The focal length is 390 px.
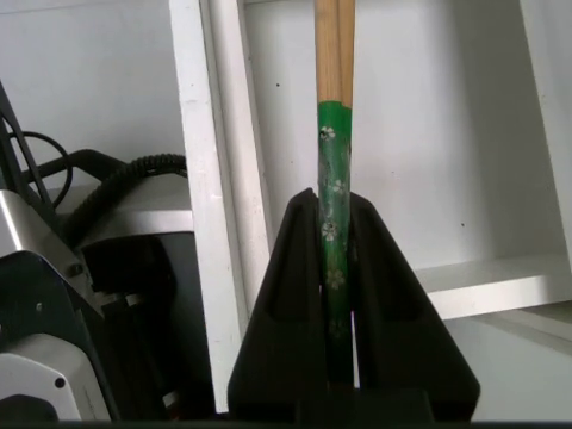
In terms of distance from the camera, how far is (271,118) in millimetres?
385

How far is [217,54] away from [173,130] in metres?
0.567

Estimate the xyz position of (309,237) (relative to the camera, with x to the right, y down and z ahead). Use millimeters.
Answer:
(7, 7, 111)

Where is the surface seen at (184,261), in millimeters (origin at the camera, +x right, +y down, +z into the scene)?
(-134, 63, 516)

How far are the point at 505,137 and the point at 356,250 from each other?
0.341 metres

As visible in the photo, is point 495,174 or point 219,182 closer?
point 219,182

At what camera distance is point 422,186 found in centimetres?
37.2

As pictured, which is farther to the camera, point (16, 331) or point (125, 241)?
point (125, 241)

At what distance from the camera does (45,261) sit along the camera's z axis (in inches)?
12.14

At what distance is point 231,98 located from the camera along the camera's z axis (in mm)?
247

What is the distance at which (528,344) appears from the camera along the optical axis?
23.8cm

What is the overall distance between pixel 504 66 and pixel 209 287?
364 millimetres

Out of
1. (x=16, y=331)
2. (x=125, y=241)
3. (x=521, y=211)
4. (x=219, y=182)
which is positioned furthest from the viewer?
(x=125, y=241)

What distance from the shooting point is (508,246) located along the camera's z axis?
1.192ft

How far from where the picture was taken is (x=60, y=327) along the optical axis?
0.320 metres

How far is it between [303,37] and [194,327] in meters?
0.377

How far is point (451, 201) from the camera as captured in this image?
369 millimetres

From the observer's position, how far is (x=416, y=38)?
384 mm

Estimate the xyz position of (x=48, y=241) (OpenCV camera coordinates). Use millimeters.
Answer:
(-192, 22, 318)

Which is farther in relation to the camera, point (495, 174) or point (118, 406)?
point (495, 174)

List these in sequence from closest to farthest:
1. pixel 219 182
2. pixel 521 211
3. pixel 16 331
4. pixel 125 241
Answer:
pixel 219 182 → pixel 16 331 → pixel 521 211 → pixel 125 241

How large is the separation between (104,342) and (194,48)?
0.853 feet

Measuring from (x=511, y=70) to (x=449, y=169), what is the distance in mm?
120
